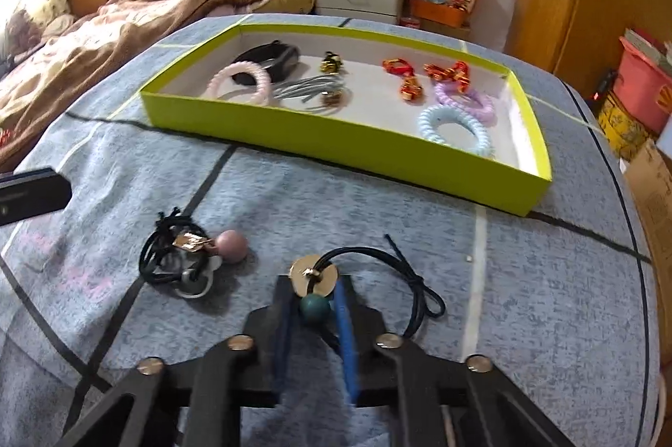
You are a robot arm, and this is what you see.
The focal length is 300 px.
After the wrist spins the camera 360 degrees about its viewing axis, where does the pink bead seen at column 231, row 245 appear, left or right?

Left

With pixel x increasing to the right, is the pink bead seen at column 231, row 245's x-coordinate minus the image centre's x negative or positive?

Negative

